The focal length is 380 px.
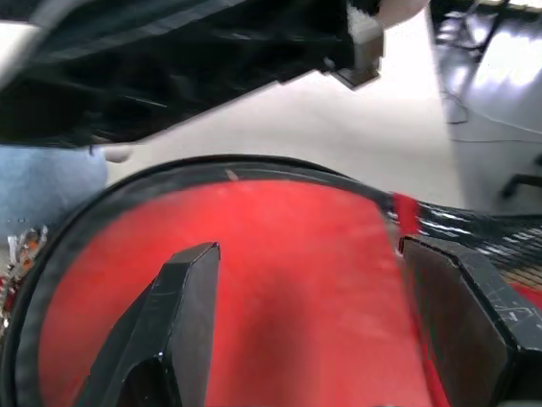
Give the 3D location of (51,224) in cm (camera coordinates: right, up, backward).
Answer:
(-10.0, -0.9, -17.1)

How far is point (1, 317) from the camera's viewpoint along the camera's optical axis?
146 mm

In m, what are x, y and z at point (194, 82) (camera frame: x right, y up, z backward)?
(-0.017, 0.027, -0.083)

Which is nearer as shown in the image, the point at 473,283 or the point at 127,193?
the point at 473,283

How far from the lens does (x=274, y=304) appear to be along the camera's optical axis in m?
0.155

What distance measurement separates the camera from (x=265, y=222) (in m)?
0.185

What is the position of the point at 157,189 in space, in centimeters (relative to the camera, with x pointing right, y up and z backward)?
(-5.5, 0.7, -18.5)

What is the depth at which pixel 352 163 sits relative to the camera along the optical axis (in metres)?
0.245

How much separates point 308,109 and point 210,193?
13.0cm

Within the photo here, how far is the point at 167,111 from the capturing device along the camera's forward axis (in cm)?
8.9

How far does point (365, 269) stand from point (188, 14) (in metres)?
0.133

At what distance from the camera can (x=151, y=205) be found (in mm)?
179

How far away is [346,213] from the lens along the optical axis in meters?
0.193

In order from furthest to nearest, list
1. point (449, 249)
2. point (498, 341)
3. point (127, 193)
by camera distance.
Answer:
point (127, 193)
point (449, 249)
point (498, 341)

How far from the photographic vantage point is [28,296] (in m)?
0.139

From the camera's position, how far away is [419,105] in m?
0.290

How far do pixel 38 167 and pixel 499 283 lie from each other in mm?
171

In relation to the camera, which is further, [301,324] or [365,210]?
[365,210]

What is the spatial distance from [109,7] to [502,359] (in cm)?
9.3

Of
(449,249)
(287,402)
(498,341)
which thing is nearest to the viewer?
(498,341)

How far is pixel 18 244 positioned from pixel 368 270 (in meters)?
0.155

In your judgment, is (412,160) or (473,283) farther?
(412,160)

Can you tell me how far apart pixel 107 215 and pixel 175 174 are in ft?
0.127
